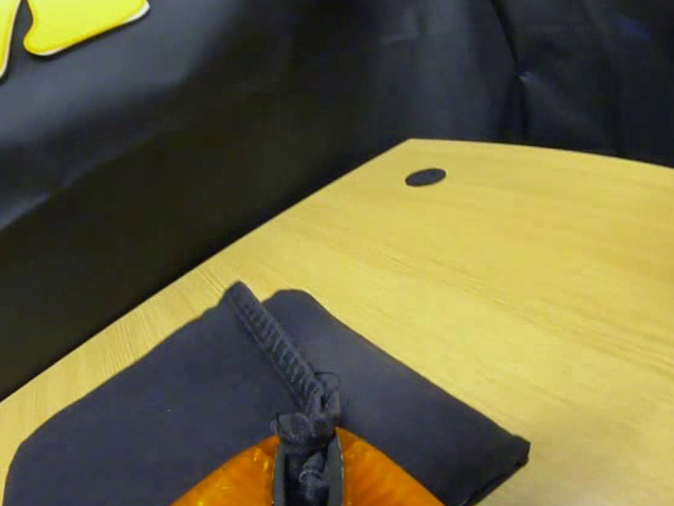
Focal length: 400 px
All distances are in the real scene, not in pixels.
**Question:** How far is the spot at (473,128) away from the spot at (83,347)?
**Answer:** 78.5 cm

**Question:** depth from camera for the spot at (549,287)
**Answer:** 24.3 cm

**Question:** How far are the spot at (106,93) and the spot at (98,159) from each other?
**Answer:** 8.8 cm

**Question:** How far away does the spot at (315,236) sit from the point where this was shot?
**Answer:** 43.1 cm

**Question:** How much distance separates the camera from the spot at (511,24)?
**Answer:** 61.9 cm

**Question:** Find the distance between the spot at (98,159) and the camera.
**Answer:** 36.6 cm

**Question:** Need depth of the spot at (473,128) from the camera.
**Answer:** 70.5 cm

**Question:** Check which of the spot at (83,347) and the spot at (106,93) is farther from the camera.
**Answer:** the spot at (83,347)

